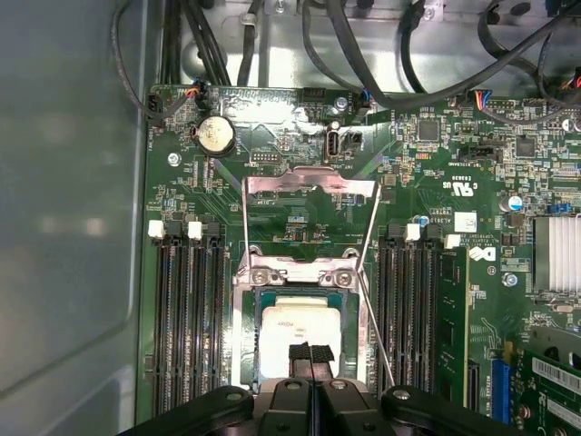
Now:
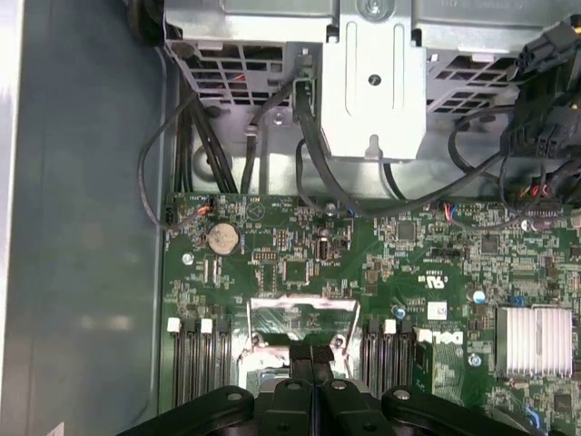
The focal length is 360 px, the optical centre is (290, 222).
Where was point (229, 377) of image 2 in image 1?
[222, 294]
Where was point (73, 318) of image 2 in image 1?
[10, 148]
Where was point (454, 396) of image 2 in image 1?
[486, 322]
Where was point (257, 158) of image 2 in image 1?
[256, 52]
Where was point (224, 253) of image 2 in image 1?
[217, 151]
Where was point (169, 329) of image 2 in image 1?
[150, 233]
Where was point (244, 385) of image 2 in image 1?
[240, 307]
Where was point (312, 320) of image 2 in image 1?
[320, 231]
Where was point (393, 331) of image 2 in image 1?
[417, 236]
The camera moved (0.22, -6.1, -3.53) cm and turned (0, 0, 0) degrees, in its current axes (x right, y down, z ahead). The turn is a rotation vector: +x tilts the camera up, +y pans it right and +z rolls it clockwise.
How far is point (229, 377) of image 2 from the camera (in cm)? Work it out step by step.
Match in image 1: (222, 294)
Lens distortion: small
Without the rotation = (222, 294) rotated by (0, 0, 0) degrees = (222, 294)
Shift in y = 294 - 377 = -83 px
Pixels from centre = 294 - 222 = 72 px
Depth = (focal length · move down - pixels from centre · move ahead) / shift = (360 · (-6.1) - 72 · (-3.53)) / (-83) = (-2196 - (-254.16)) / (-83) = -1941.84 / (-83) = 23.4 cm
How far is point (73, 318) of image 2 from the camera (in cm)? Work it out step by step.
Match in image 1: (10, 148)
Lens distortion: small
Without the rotation = (10, 148) rotated by (0, 0, 0) degrees = (10, 148)
Shift in y = 148 - 318 = -170 px
Pixels from centre = 148 - 222 = -74 px
Depth = (focal length · move down - pixels from centre · move ahead) / shift = (360 · (-6.1) - (-74) · (-3.53)) / (-170) = (-2196 - 261.22) / (-170) = -2457.22 / (-170) = 14.5 cm
